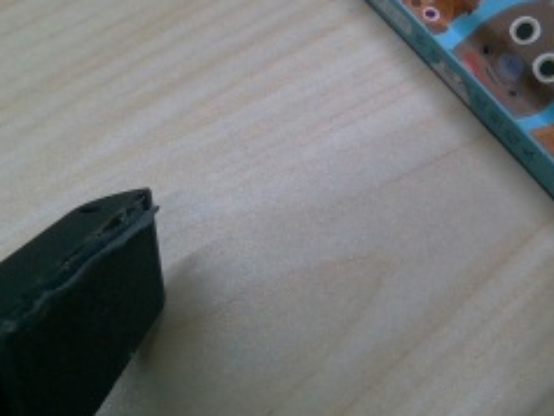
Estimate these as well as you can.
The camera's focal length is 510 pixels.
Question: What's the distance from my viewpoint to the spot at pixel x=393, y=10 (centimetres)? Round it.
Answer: 12 centimetres.

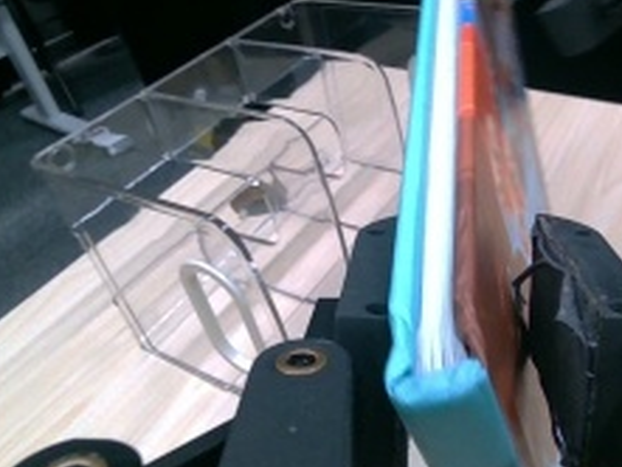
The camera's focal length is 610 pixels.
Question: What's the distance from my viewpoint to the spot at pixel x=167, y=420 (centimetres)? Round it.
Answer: 37 centimetres.

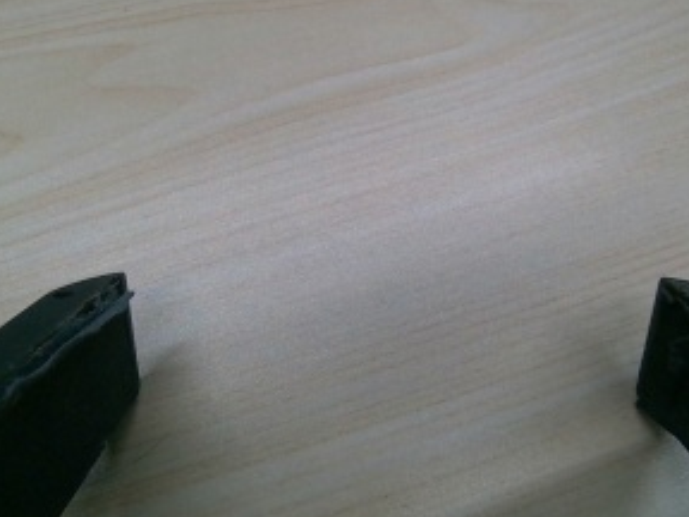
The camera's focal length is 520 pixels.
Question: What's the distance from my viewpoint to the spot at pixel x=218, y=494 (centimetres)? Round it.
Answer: 10 centimetres.

